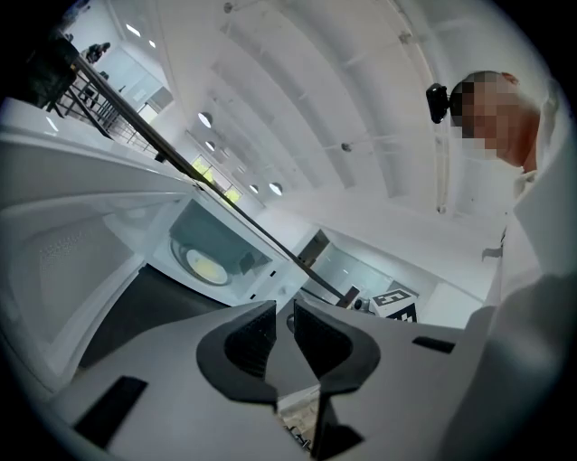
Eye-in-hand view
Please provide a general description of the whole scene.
The view is a wide, tilted fisheye image with a dark two-jawed gripper in the foreground. A white box-like appliance with a pale round item inside is on the left, and a person with a pixelated face is at the upper right. White walls, a ceiling with curved ribs and several lights are visible beyond them.

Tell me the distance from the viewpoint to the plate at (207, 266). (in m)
0.42 metres.

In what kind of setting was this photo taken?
Indoors, in a bright room

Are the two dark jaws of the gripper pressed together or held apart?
The two dark jaws are held apart.

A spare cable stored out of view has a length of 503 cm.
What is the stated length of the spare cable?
The stated length of the spare cable is 503 cm.

